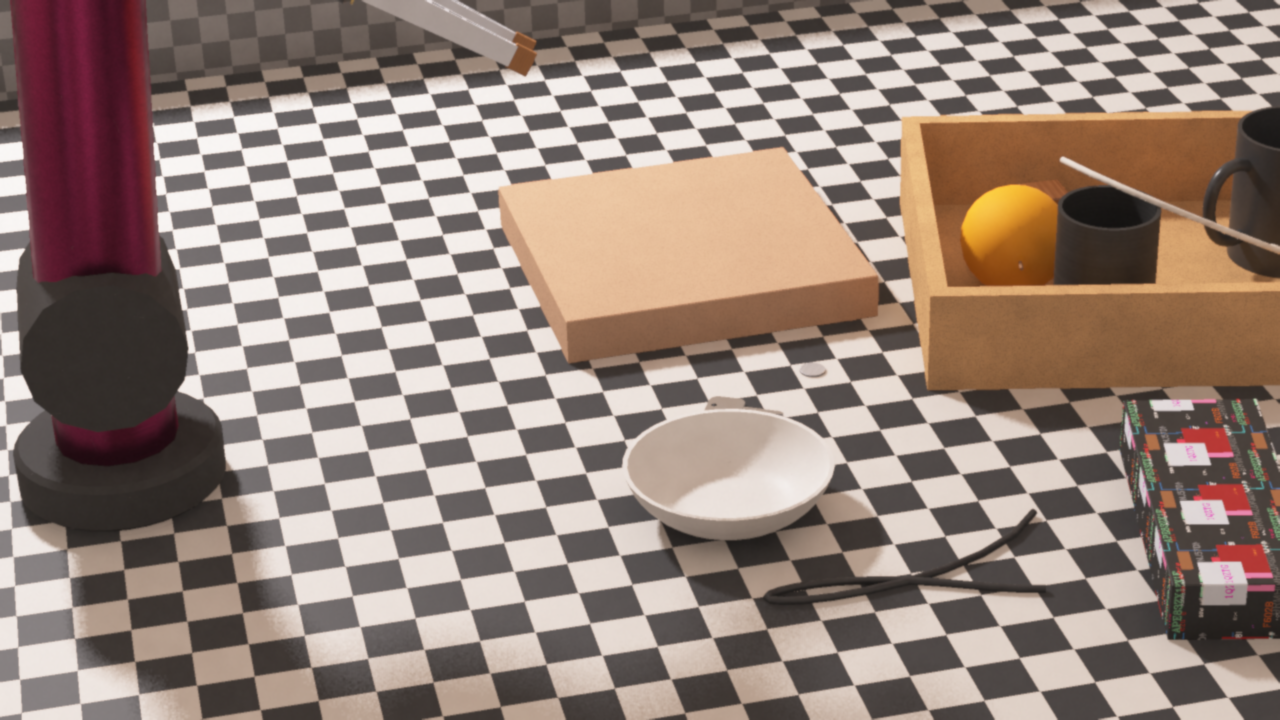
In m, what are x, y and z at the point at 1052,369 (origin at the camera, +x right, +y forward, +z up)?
(0.289, 1.880, -0.007)

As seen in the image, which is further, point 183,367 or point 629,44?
point 629,44

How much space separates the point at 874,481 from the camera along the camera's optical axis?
178.8 cm

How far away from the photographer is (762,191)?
209.6cm

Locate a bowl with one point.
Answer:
(728, 472)

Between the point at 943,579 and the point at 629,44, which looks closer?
the point at 943,579

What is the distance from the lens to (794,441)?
1784mm

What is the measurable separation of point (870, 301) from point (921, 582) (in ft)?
1.153

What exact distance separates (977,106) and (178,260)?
0.698m

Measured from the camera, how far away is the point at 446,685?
1602 mm

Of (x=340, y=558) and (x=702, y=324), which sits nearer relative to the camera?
(x=340, y=558)

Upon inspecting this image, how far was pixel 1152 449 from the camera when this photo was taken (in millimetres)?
1736

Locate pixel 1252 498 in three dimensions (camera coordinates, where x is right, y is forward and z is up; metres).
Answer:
(0.383, 1.682, -0.087)

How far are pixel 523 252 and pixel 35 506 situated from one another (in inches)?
17.89

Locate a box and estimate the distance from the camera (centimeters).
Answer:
(684, 254), 200.6 centimeters

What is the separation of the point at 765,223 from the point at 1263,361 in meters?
0.395

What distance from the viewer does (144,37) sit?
5.444 ft

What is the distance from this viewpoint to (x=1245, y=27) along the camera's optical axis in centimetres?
244.3

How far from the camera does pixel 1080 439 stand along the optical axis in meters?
1.827
